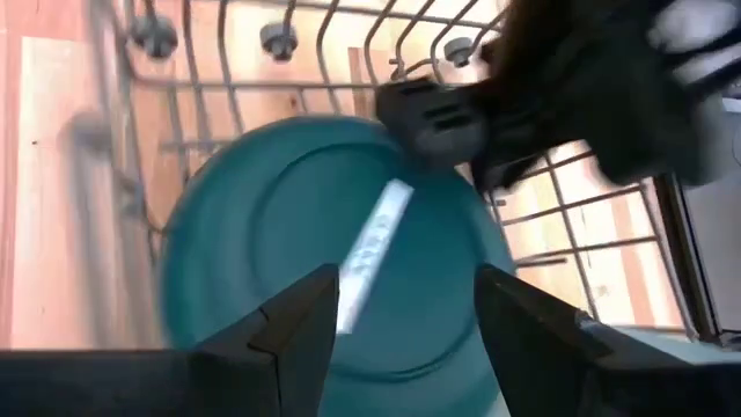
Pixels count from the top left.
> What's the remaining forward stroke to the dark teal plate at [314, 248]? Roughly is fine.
8 cm
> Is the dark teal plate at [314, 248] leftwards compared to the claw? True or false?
true
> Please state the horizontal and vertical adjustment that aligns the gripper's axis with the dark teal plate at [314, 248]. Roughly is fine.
left by 4 cm; down by 3 cm
